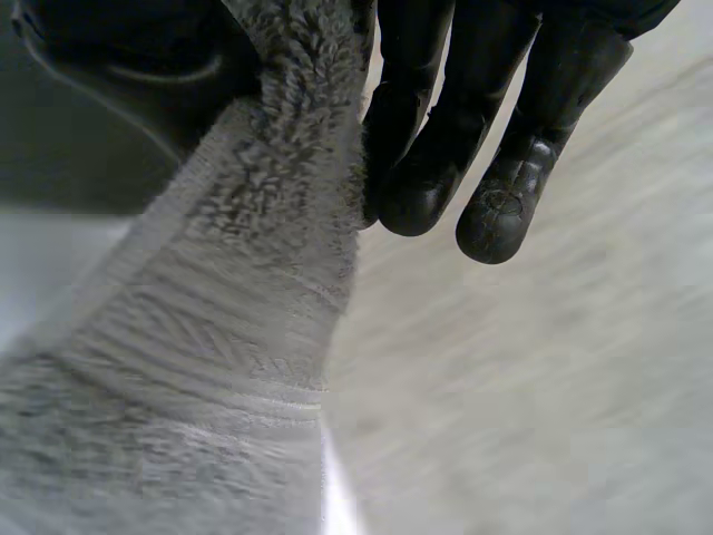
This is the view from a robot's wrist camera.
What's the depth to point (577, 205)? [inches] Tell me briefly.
From the lens, point (577, 205) is about 23.3 in away.

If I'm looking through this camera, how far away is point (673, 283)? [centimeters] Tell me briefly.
From the lens, point (673, 283) is about 53.7 cm away.

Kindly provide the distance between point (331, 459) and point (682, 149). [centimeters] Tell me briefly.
As the crow flies, point (331, 459) to point (682, 149) is 63.5 cm.

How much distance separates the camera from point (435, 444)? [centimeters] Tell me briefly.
The range from the camera to point (435, 444) is 59.6 cm.

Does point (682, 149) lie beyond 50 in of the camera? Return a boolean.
false

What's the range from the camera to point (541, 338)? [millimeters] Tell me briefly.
Relative to the camera, point (541, 338) sits at a depth of 576 mm.

